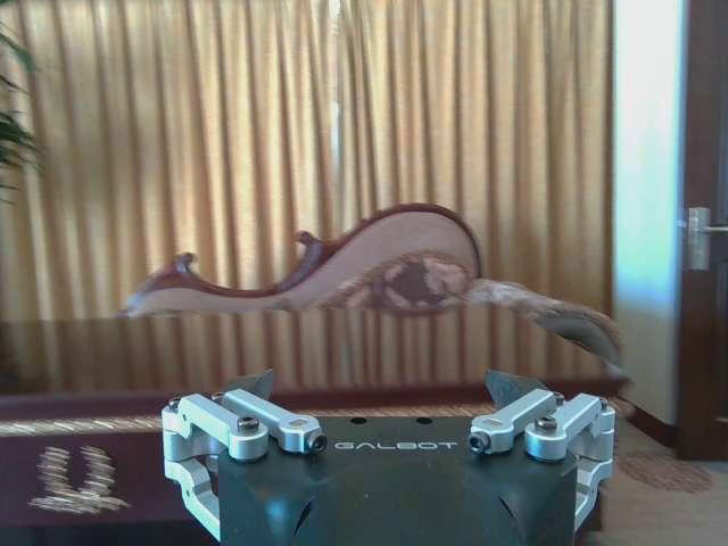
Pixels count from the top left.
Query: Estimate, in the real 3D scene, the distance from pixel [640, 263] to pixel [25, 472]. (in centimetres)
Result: About 225.8 cm
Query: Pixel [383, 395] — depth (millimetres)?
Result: About 481 mm
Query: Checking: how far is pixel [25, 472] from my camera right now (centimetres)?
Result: About 48.7 cm
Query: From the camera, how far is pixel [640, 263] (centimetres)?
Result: About 200.4 cm
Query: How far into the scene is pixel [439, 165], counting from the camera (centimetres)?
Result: About 261.0 cm
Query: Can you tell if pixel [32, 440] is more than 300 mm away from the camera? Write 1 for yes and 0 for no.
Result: 1
